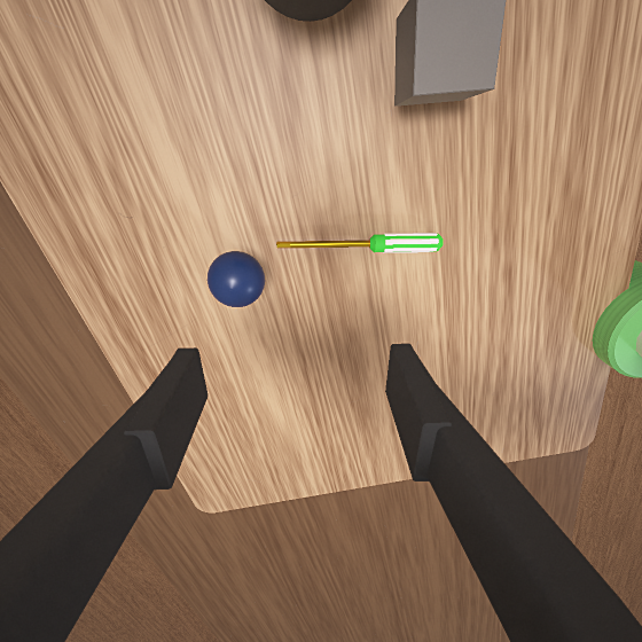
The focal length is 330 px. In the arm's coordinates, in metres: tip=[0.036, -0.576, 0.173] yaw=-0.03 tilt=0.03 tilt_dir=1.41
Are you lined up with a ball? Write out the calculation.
Ball: at (235, 279)
Spot straight below the gripper: (301, 269)
Offset right in the picture ≈ -0.042 m
Offset up in the picture ≈ 0.007 m (as if seen from straight overhead; perspective puts the point's pixel below the landing spot)
Picture right, in the arm's axes = (cos(yaw), sin(yaw)) = (cos(-0.03), sin(-0.03)) = (1.000, -0.030)
Picture up, in the arm's axes = (-sin(yaw), cos(yaw)) = (0.030, 1.000)
Move = offset right * picture right + offset up * picture up = -0.042 * (1.000, -0.030) + 0.007 * (0.030, 1.000) = (-0.042, 0.008) m
Target = tip + move = (0.036, -0.576) + (-0.042, 0.008) = (-0.006, -0.568) m
Length of the move = sqrt((-0.042)^2 + 0.008^2) = 0.043 m
Lined up (within 0.02 m)? 0.043 >= 0.02, so no
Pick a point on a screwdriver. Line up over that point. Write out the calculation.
Screwdriver: at (380, 243)
Spot straight below the gripper: (301, 269)
Offset right in the picture ≈ 0.056 m
Offset up in the picture ≈ 0.023 m
Picture right, in the arm's axes = (cos(yaw), sin(yaw)) = (cos(-0.03), sin(-0.03)) = (1.000, -0.030)
Picture up, in the arm's axes = (-sin(yaw), cos(yaw)) = (0.030, 1.000)
Move = offset right * picture right + offset up * picture up = 0.056 * (1.000, -0.030) + 0.023 * (0.030, 1.000) = (0.057, 0.021) m
Target = tip + move = (0.036, -0.576) + (0.057, 0.021) = (0.093, -0.555) m
Length of the move = sqrt(0.057^2 + 0.021^2) = 0.061 m
Lined up already (within 0.02 m)? 0.061 >= 0.02, so no
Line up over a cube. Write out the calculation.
Cube: at (446, 49)
Spot straight below the gripper: (301, 269)
Offset right in the picture ≈ 0.076 m
Offset up in the picture ≈ 0.125 m
Picture right, in the arm's axes = (cos(yaw), sin(yaw)) = (cos(-0.03), sin(-0.03)) = (1.000, -0.030)
Picture up, in the arm's axes = (-sin(yaw), cos(yaw)) = (0.030, 1.000)
Move = offset right * picture right + offset up * picture up = 0.076 * (1.000, -0.030) + 0.125 * (0.030, 1.000) = (0.080, 0.123) m
Target = tip + move = (0.036, -0.576) + (0.080, 0.123) = (0.116, -0.453) m
Length of the move = sqrt(0.080^2 + 0.123^2) = 0.147 m
Lined up already (within 0.02 m)? 0.147 >= 0.02, so no
